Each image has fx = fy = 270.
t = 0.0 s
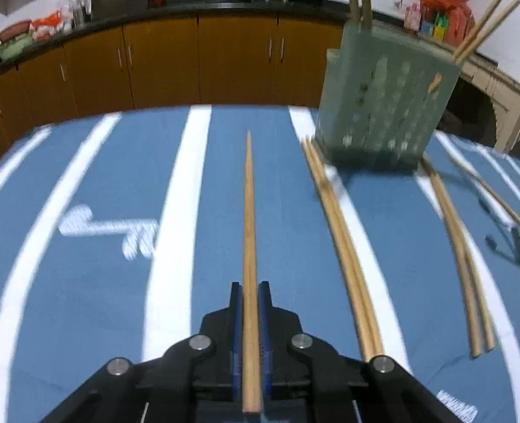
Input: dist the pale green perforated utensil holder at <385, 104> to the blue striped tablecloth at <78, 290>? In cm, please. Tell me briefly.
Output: Close to 29.2 cm.
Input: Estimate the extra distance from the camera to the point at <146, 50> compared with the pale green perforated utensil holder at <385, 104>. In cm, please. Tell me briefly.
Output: 84.7 cm.
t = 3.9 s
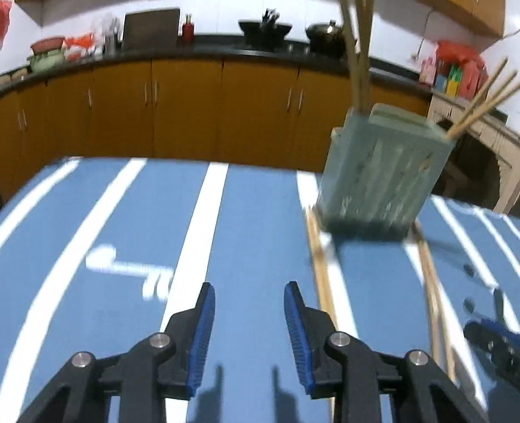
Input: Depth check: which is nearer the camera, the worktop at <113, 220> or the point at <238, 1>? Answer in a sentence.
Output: It's the worktop at <113, 220>.
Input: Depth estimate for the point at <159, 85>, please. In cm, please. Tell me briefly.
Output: 122.4 cm, roughly.
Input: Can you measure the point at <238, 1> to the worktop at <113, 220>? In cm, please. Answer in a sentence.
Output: It comes to 180.8 cm.
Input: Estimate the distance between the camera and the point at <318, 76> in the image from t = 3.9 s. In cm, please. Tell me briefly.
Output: Maybe 120.9 cm.
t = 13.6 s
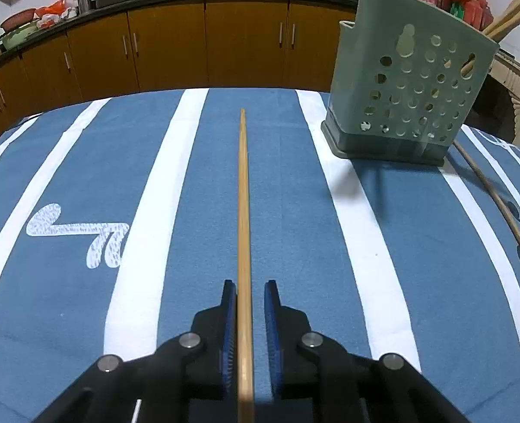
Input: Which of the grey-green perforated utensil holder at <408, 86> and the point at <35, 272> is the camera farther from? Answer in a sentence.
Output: My answer is the grey-green perforated utensil holder at <408, 86>.
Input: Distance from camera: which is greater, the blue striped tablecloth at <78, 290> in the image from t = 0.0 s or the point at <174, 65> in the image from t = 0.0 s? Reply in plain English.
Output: The point at <174, 65> in the image from t = 0.0 s, by depth.
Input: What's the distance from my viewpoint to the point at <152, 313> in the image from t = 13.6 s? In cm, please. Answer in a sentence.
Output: That's 11.7 cm.
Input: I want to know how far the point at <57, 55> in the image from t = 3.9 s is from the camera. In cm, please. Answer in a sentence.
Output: The depth is 126.0 cm.
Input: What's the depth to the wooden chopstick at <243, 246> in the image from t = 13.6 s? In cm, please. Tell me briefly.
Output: 14.1 cm from the camera.
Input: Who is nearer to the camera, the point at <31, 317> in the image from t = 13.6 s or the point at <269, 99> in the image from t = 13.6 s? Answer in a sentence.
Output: The nearer one is the point at <31, 317> in the image from t = 13.6 s.
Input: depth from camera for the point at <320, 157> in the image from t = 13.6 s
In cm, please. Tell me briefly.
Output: About 21.0 cm.
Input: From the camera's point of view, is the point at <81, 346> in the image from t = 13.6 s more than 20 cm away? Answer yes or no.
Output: no
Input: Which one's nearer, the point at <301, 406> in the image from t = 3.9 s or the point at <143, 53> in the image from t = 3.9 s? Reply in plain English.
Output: Closer: the point at <301, 406> in the image from t = 3.9 s
